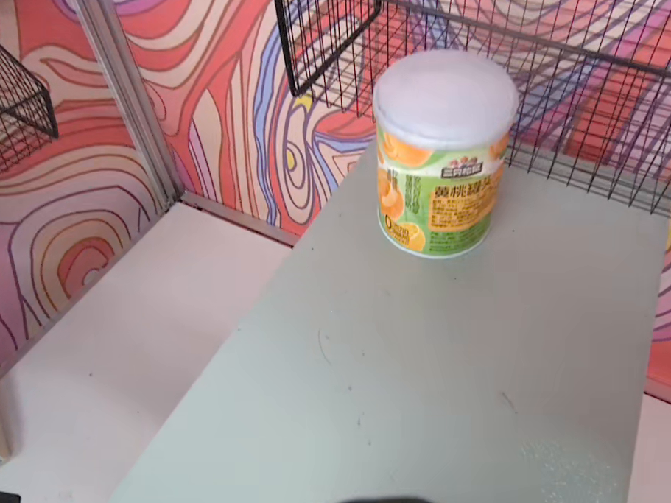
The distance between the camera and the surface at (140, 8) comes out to 70cm.
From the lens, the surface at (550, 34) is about 45cm away.
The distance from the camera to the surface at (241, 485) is 23cm.
